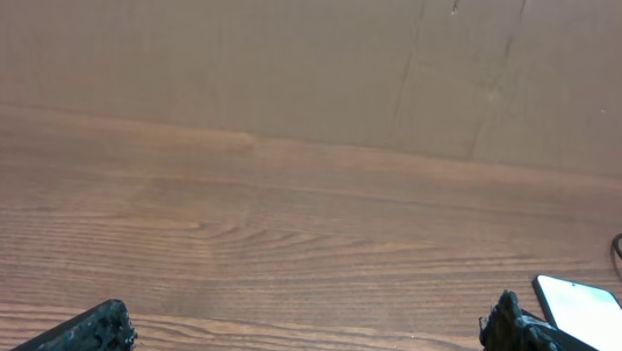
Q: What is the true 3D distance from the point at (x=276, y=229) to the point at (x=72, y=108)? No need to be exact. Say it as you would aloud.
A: Forty-three centimetres.
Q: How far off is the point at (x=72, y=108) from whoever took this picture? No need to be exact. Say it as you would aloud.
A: Sixty-one centimetres.
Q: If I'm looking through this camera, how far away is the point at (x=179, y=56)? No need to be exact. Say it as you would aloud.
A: Fifty-seven centimetres.
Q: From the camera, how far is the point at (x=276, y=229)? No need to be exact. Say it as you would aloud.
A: Forty centimetres.
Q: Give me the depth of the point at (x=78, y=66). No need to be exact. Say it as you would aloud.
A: Fifty-eight centimetres.
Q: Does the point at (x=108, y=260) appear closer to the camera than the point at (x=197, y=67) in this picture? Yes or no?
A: Yes.
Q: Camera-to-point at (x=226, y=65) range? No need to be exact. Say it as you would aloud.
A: Fifty-eight centimetres.
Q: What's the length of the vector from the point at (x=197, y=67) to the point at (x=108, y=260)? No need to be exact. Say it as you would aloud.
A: Thirty-four centimetres.
